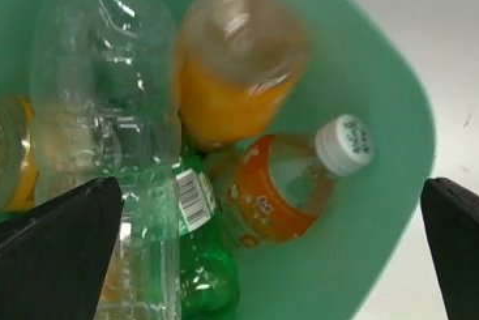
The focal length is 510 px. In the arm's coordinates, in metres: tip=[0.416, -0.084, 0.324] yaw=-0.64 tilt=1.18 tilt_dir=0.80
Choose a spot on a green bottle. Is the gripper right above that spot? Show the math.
Green bottle: at (205, 274)
Where the gripper would land: (200, 226)
Gap right in the image: about 0.005 m
Gap up in the image: about -0.025 m
Image right, in the arm's axes = (cos(yaw), sin(yaw)) = (cos(-0.64), sin(-0.64)) = (0.802, -0.597)
Image up, in the arm's axes = (-sin(yaw), cos(yaw)) = (0.597, 0.802)
Move = gap right * image right + gap up * image up = 0.005 * (0.802, -0.597) + (-0.025) * (0.597, 0.802) = (-0.011, -0.023) m
Target = tip + move = (0.416, -0.084) + (-0.011, -0.023) = (0.405, -0.107) m
Distance to move = sqrt((-0.011)^2 + (-0.023)^2) = 0.025 m
Lined up (within 0.02 m)? 0.025 >= 0.02, so no
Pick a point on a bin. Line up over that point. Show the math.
Bin: at (390, 137)
Where the gripper would land: (200, 226)
Gap right in the image: about 0.082 m
Gap up in the image: about 0.040 m
Image right, in the arm's axes = (cos(yaw), sin(yaw)) = (cos(-0.64), sin(-0.64)) = (0.802, -0.597)
Image up, in the arm's axes = (-sin(yaw), cos(yaw)) = (0.597, 0.802)
Move = gap right * image right + gap up * image up = 0.082 * (0.802, -0.597) + 0.040 * (0.597, 0.802) = (0.090, -0.017) m
Target = tip + move = (0.416, -0.084) + (0.090, -0.017) = (0.506, -0.101) m
Distance to move = sqrt(0.090^2 + (-0.017)^2) = 0.092 m
Lined up to begin with (within 0.02 m)? 0.092 >= 0.02, so no
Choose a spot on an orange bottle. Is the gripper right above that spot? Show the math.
Orange bottle: at (234, 65)
Where the gripper would land: (200, 226)
Gap right in the image: about 0.007 m
Gap up in the image: about 0.075 m
Image right, in the arm's axes = (cos(yaw), sin(yaw)) = (cos(-0.64), sin(-0.64)) = (0.802, -0.597)
Image up, in the arm's axes = (-sin(yaw), cos(yaw)) = (0.597, 0.802)
Move = gap right * image right + gap up * image up = 0.007 * (0.802, -0.597) + 0.075 * (0.597, 0.802) = (0.050, 0.056) m
Target = tip + move = (0.416, -0.084) + (0.050, 0.056) = (0.466, -0.028) m
Distance to move = sqrt(0.050^2 + 0.056^2) = 0.075 m
Lined up (within 0.02 m)? 0.075 >= 0.02, so no
